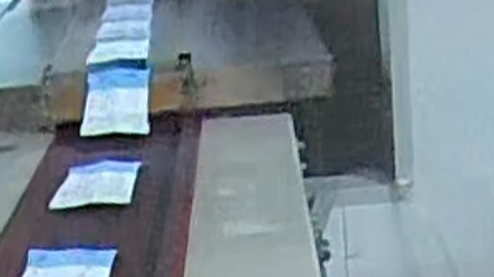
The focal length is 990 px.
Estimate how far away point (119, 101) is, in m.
1.316
